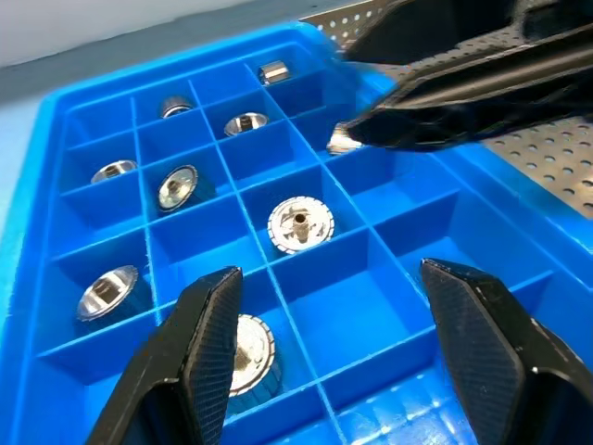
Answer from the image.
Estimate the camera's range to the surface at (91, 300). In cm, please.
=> 18.6 centimeters
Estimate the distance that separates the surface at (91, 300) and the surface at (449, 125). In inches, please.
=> 7.2 inches
